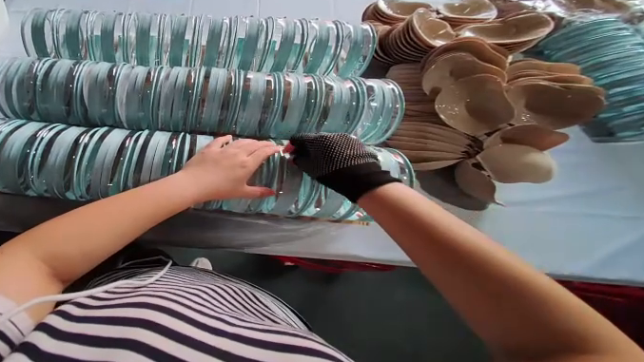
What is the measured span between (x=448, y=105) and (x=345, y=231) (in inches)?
16.47

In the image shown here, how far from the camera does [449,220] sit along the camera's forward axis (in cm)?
36.8

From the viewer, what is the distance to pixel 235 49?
1.690ft

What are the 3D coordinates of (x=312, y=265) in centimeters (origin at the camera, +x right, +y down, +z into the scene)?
(-5.3, 43.7, 131.9)

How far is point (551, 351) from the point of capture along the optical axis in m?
0.321

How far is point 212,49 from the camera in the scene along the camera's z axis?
0.499 meters

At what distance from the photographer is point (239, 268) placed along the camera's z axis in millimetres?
1316

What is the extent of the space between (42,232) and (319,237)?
1.775 ft

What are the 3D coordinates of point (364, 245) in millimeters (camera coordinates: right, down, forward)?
(69, 172, 723)

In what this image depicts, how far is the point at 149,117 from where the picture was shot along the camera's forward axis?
16.91 inches

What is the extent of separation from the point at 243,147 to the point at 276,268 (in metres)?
1.148

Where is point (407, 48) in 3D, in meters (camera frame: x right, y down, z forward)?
(0.184, -0.408, 0.808)

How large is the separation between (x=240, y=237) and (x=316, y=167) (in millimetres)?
274

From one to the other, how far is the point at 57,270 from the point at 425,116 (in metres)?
0.804

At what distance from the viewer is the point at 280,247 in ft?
2.091

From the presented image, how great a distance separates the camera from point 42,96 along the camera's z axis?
0.347m

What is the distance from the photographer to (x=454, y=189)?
883 mm
